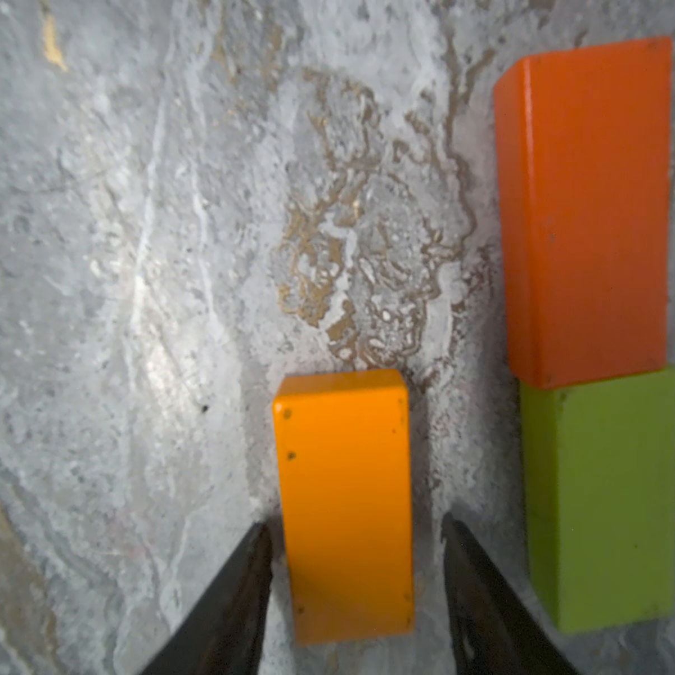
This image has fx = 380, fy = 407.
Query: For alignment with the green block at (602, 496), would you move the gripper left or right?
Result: Right!
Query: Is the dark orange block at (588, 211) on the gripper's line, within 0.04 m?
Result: No.
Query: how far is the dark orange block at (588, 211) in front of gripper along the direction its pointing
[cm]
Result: Approximately 1.3 cm.
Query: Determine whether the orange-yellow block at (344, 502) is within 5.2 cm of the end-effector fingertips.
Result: Yes.
